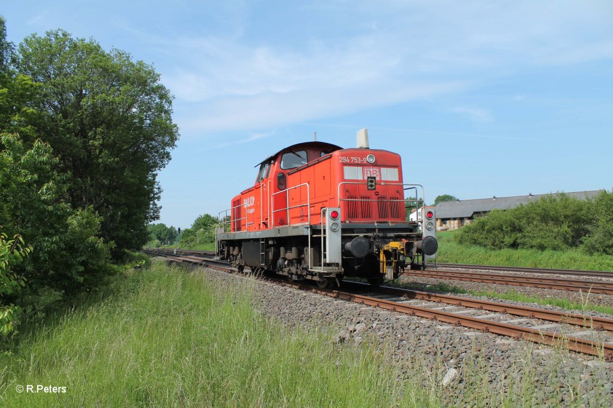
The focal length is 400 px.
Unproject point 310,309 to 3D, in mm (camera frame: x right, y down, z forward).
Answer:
(76, 2051, 7824)

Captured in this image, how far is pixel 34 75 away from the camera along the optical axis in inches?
747

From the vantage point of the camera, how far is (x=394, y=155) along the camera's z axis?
10180 millimetres

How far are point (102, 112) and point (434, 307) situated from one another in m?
17.6

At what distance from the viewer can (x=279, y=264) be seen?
1166 cm

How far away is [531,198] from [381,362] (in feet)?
196

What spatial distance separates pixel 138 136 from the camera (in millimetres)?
20438

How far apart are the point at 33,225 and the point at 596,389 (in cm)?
895

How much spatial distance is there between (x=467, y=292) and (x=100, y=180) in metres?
18.0

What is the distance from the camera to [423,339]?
17.4ft

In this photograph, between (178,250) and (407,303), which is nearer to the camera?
(407,303)

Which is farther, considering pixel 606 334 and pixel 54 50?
pixel 54 50

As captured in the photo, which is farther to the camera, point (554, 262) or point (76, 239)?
point (554, 262)

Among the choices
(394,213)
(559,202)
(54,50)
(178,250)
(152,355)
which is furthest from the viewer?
(178,250)

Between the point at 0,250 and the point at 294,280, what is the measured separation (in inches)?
339

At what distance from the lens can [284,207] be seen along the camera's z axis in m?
12.0

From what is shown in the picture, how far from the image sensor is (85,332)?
18.8 ft

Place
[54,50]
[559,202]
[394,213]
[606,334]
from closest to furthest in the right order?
[606,334] → [394,213] → [54,50] → [559,202]

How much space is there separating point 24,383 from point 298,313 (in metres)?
4.39

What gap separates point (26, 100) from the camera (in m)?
15.6

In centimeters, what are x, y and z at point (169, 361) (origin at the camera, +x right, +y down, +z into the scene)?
(-145, 166, 426)

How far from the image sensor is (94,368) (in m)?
4.28

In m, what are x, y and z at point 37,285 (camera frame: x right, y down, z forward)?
(-5.55, 1.67, 8.31)
